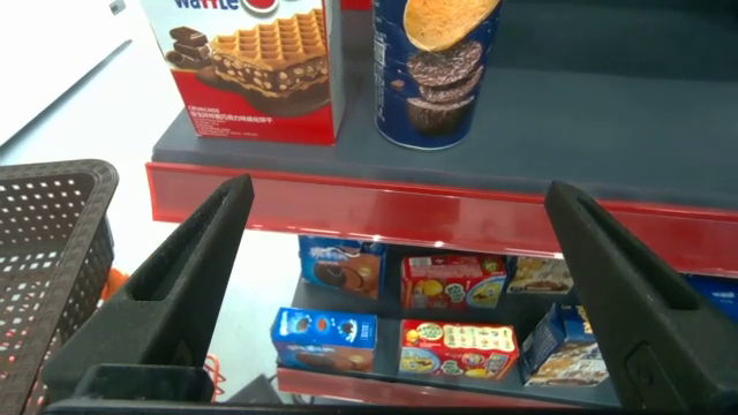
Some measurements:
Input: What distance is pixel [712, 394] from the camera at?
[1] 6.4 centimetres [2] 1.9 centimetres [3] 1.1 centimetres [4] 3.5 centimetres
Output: [1]
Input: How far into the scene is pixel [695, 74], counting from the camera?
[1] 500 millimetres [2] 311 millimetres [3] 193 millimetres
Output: [2]
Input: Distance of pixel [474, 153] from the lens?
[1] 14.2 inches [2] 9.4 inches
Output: [2]
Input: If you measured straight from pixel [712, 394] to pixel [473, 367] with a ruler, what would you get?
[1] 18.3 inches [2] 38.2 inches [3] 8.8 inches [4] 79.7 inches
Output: [1]
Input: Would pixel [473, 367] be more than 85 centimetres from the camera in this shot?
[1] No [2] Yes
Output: [1]
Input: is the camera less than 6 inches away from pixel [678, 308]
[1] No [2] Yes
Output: [2]
